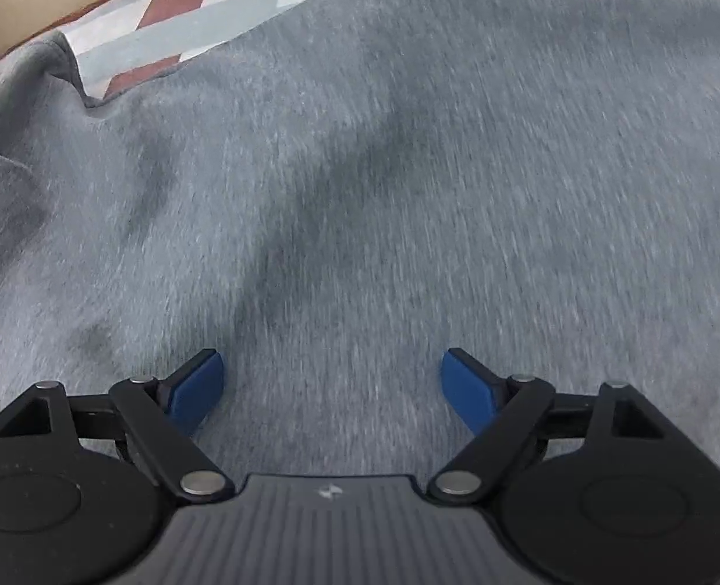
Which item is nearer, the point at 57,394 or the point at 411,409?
the point at 57,394

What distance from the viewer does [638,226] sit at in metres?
0.15

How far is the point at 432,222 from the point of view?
16.6 centimetres

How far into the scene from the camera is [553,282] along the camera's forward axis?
152 millimetres

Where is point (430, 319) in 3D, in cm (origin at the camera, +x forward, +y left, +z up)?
(15.4, -2.5, -1.0)

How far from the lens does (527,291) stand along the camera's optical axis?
0.15 metres

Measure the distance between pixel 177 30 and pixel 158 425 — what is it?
1.083ft

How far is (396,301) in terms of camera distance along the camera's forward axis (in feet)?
0.52

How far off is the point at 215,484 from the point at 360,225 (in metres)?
0.12

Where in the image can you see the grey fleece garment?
(351, 175)

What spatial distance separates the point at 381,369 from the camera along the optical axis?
0.492ft

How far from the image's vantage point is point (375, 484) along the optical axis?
0.209 ft

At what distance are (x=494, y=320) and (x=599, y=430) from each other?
77mm

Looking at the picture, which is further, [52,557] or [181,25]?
[181,25]

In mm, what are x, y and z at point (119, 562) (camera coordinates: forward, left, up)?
(42, 30, -35)

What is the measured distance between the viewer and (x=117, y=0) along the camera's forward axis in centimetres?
32.7

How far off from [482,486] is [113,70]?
1.227 feet

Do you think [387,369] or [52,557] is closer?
[52,557]
